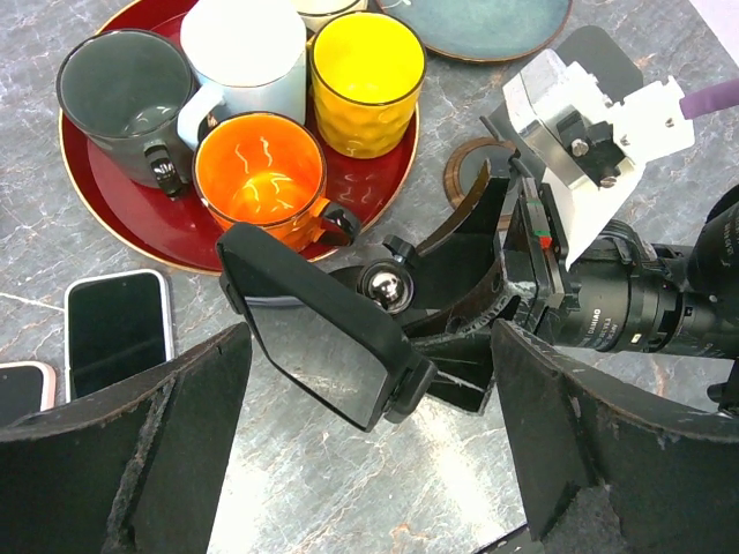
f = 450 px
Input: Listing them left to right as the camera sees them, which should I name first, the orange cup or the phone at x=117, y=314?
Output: the phone
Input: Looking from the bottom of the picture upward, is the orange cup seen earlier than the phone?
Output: no
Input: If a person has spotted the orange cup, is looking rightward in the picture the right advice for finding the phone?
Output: no
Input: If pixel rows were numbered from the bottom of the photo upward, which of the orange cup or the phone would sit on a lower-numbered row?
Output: the phone
